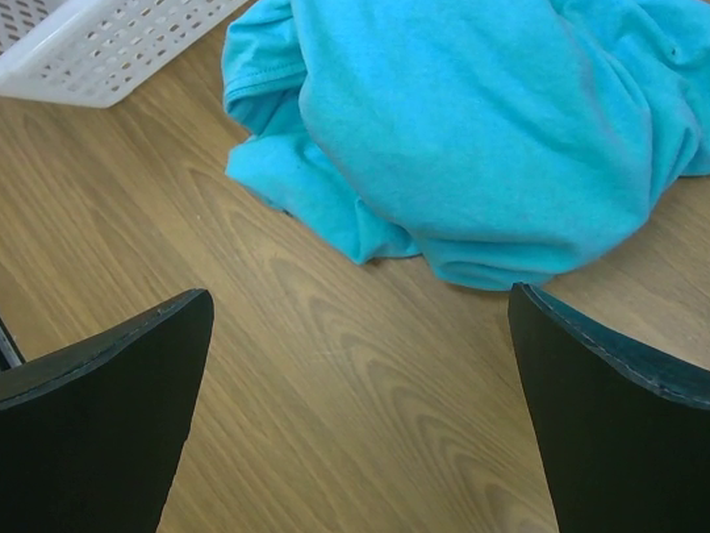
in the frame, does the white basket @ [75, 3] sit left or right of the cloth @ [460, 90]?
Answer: left
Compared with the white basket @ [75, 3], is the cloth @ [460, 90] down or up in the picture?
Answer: down
